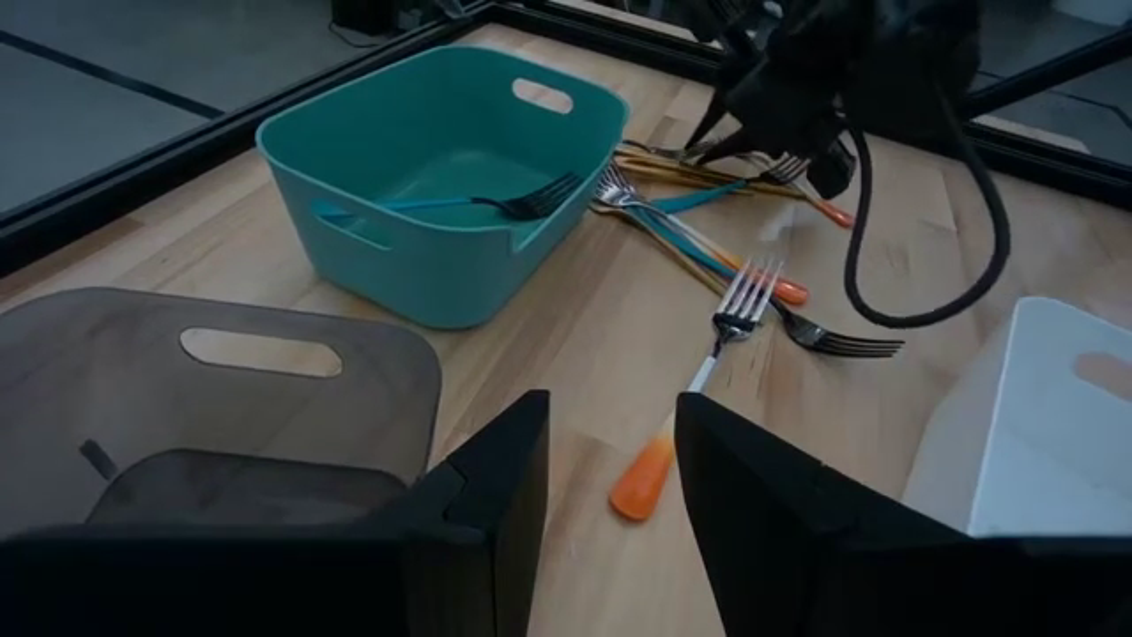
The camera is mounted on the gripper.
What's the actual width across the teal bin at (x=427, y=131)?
Approximately 8.8 inches

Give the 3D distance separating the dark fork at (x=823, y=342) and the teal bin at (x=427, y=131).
Approximately 11.9 inches

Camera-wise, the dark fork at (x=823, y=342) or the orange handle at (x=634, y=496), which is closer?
The orange handle

